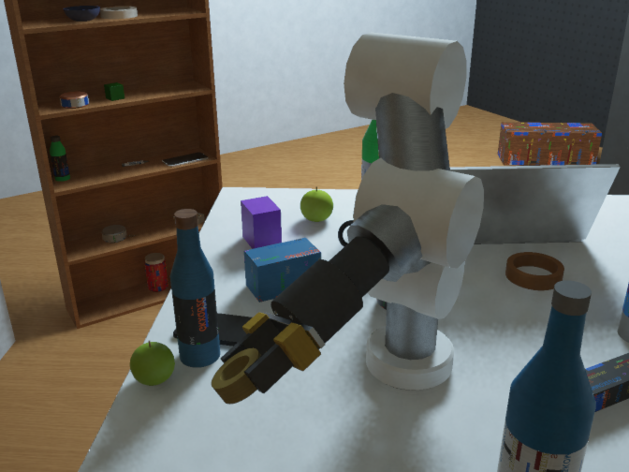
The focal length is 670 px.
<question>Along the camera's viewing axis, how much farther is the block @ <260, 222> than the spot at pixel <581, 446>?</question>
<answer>65.1cm</answer>
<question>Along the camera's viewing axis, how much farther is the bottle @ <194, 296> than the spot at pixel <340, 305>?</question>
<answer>29.8cm</answer>
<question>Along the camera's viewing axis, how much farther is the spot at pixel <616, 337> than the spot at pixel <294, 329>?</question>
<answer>44.7cm</answer>
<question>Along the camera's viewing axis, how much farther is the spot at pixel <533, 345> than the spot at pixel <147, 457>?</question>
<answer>20.1cm</answer>
